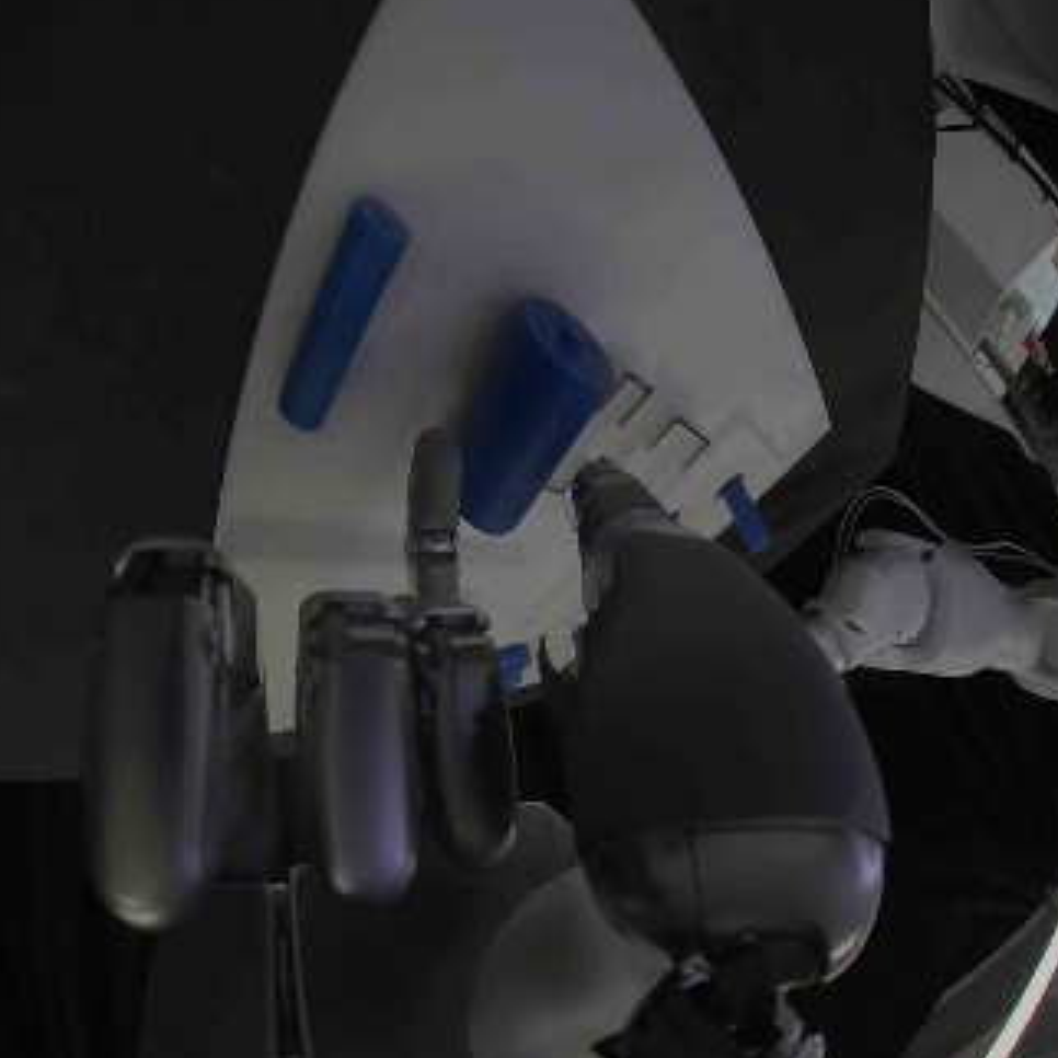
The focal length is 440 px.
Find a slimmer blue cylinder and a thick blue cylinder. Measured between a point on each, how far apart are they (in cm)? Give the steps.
Slimmer blue cylinder: at (343, 310), depth ≈ 8.5 cm
Thick blue cylinder: at (527, 415), depth ≈ 11.4 cm
Difference in the image plane ≈ 4.2 cm
Depth difference = 11.4 - 8.5 = 2.9 cm
Straight-line distance = sqrt(difference in the image plane^2 + depth difference^2) = sqrt(4.2^2 + 2.9^2) = 5.1 cm
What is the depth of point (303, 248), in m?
0.083
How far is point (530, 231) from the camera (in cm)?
10.4
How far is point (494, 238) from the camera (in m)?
0.101
